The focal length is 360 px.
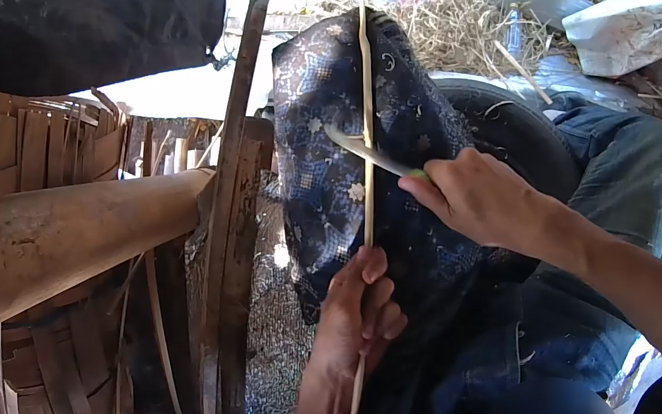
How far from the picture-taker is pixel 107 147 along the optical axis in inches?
15.44

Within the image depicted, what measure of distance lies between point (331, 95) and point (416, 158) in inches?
4.27

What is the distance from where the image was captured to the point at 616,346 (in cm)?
28.2

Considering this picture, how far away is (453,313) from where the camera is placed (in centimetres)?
33.1

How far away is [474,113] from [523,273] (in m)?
0.337

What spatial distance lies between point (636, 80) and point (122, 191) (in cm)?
140.2

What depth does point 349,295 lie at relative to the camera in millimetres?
285

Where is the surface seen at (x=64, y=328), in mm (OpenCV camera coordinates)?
(-306, 148, 307)

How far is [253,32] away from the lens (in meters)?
0.407

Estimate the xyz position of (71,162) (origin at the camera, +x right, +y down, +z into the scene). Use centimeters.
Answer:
(-28.5, -4.2, 31.1)

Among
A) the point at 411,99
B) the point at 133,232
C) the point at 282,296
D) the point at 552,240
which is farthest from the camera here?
the point at 282,296

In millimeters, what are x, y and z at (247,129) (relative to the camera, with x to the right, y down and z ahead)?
(-112, -102, 458)

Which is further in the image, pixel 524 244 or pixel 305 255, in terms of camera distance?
pixel 305 255

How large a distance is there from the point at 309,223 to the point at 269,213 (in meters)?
0.126

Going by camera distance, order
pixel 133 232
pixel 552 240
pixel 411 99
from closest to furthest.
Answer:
pixel 552 240 → pixel 133 232 → pixel 411 99

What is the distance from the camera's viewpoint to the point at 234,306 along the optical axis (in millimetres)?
480

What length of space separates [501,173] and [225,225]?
34.6 centimetres

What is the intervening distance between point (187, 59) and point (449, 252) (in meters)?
0.666

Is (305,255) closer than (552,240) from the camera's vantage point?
No

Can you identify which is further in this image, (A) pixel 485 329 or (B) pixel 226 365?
(B) pixel 226 365

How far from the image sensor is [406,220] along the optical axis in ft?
1.055

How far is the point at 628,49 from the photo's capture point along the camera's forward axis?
71.4cm

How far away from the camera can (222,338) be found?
48.9cm
